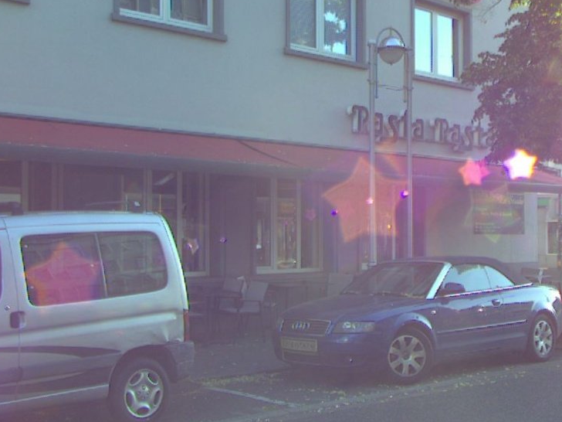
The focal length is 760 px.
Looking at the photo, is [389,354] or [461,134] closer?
[389,354]

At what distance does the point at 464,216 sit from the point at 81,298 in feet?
40.0

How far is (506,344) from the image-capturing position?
9.81 meters

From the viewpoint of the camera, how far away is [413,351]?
27.7 feet

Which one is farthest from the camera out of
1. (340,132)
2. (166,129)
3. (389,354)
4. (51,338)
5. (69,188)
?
(340,132)

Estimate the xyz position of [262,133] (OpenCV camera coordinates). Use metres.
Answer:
(-0.34, -1.26, 13.00)

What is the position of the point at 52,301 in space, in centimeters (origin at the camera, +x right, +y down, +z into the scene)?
(-176, 66, 578)

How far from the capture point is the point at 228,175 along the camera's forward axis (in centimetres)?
1253

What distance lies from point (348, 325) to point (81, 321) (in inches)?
127

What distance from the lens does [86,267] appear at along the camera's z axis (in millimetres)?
6116

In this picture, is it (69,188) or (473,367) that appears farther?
(69,188)

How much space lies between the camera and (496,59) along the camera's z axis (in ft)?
44.9

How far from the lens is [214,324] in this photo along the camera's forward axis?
39.8 ft

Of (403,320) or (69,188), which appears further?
(69,188)

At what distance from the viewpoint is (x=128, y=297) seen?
248 inches

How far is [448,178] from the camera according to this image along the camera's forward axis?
13.4 meters

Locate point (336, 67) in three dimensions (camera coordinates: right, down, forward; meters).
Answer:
(1.04, -2.57, 14.32)

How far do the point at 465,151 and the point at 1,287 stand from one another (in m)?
12.9

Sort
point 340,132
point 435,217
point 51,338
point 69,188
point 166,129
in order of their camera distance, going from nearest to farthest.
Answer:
point 51,338 < point 69,188 < point 166,129 < point 340,132 < point 435,217

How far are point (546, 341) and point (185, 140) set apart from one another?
225 inches

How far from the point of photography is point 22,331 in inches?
221

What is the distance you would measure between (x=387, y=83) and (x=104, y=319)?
1031cm

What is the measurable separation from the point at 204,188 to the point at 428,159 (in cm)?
489
